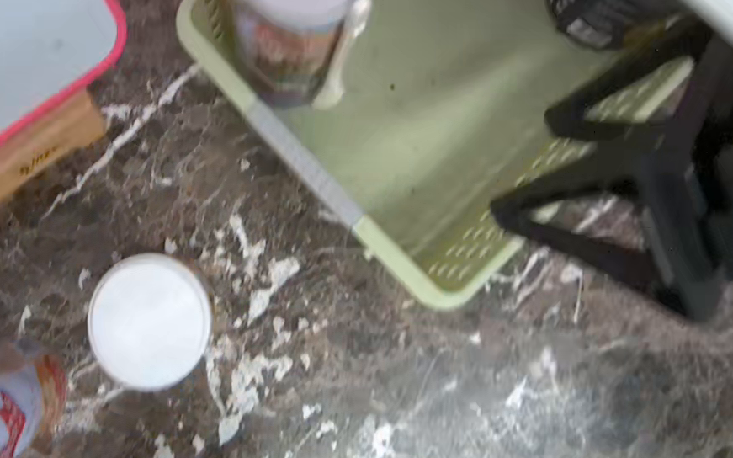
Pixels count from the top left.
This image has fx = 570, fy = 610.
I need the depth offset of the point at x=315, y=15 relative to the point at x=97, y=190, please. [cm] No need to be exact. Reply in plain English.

I'd say -11 centimetres.

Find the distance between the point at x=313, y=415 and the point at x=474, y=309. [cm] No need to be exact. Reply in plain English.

Around 12 centimetres, point to point.

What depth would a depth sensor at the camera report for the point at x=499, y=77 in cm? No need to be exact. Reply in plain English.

Its depth is about 41 centimetres.

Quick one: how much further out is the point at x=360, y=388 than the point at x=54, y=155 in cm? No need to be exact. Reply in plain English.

Roughly 8 centimetres.

